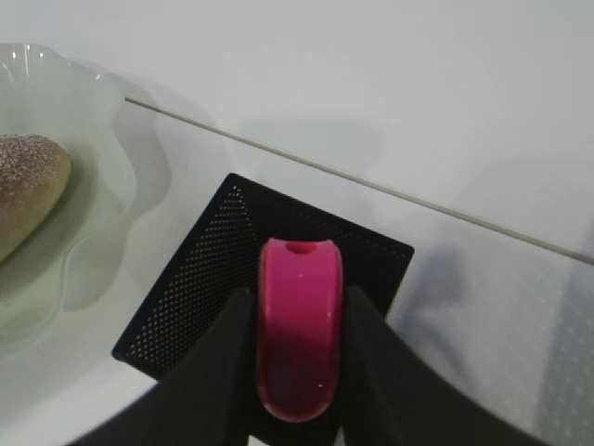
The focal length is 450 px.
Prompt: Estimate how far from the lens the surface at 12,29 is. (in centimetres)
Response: 39

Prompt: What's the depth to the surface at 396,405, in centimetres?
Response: 7

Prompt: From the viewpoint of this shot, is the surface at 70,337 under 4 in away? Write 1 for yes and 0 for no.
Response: 0

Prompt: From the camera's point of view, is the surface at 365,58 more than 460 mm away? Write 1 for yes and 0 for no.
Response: 0

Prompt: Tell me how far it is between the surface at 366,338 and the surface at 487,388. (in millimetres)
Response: 168

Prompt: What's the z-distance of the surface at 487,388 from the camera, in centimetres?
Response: 22

